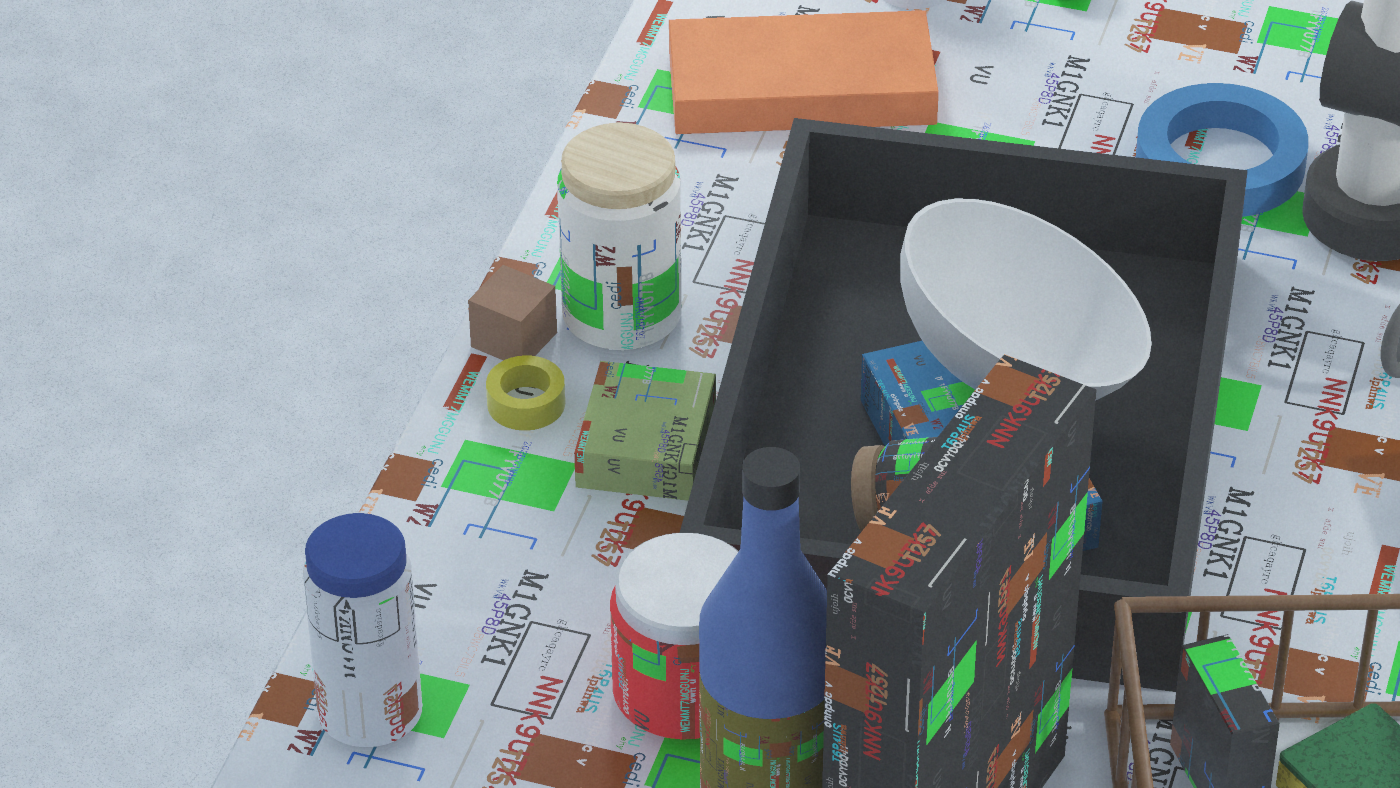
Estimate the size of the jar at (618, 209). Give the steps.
Physical span ≈ 14.8 cm
Opposite edges: (618, 123), (620, 349)
Span in the image = √((620 − 618)² + (349 − 123)²) = 226 px
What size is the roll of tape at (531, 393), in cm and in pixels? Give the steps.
Physical span ≈ 4.9 cm
Opposite edges: (486, 393), (564, 393)
Span in the image = 564 − 486 = 78 px
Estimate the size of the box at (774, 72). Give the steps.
Physical span ≈ 18.2 cm
Opposite edges: (671, 76), (934, 67)
Span in the image = √((934 − 671)² + (76 − 67)²) = 263 px
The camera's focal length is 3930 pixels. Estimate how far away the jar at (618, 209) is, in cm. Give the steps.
Distance = focal length × physical span / span in the image = 3930 × 14.8 / 226 = 257.4 cm
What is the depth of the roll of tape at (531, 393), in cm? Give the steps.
Distance = focal length × physical span / span in the image = 3930 × 4.9 / 78 = 246.9 cm
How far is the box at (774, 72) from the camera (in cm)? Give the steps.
Distance = focal length × physical span / span in the image = 3930 × 18.2 / 263 = 272.0 cm
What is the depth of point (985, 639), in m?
2.076
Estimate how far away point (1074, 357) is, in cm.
247.6
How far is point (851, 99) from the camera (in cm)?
269.9
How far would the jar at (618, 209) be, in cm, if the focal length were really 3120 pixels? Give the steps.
Distance = focal length × physical span / span in the image = 3120 × 14.8 / 226 = 204.3 cm
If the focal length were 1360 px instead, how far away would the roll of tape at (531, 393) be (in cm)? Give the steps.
Distance = focal length × physical span / span in the image = 1360 × 4.9 / 78 = 85.4 cm
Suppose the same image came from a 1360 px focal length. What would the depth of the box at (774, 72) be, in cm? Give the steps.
Distance = focal length × physical span / span in the image = 1360 × 18.2 / 263 = 94.1 cm
